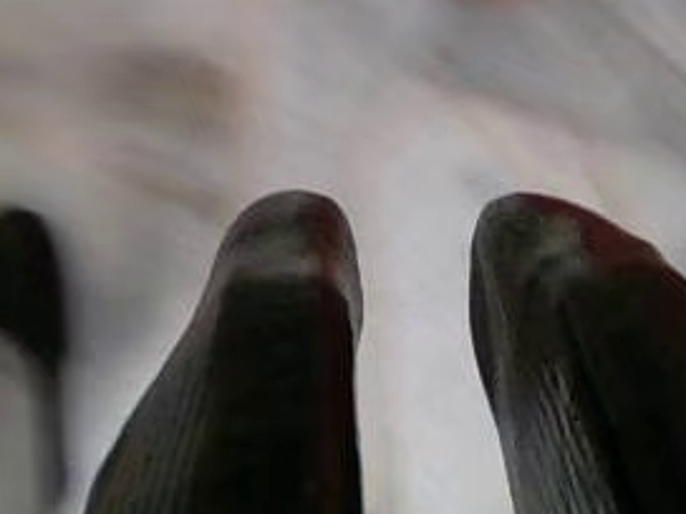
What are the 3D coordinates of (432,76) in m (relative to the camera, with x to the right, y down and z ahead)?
(0.057, -0.117, 0.657)

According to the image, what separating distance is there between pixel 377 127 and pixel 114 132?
6.57 inches

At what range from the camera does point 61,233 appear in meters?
0.619

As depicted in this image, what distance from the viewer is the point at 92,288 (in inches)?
24.57

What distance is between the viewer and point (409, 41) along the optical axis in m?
0.653

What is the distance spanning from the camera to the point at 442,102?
658 mm

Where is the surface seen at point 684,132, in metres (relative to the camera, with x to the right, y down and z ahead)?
(0.227, -0.084, 0.691)

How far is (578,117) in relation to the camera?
2.211 ft

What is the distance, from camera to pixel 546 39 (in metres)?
0.668

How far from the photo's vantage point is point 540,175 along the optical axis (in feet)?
2.197

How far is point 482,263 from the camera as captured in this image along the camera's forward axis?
101 mm

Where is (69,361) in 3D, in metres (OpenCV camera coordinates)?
(-0.169, 0.065, 0.625)

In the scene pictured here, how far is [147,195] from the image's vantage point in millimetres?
628

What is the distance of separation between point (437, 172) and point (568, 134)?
0.091 m
